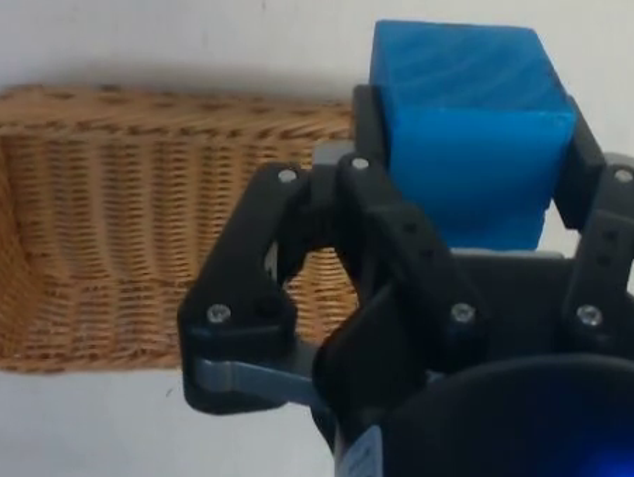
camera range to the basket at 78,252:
52.5 cm
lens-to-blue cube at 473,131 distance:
19.6 cm
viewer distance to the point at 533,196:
20.9 cm
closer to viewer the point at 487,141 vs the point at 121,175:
the point at 487,141
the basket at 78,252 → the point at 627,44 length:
34.6 cm
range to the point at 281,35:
46.1 cm
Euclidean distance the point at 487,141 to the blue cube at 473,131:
0.4 cm
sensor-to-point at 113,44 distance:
45.5 cm
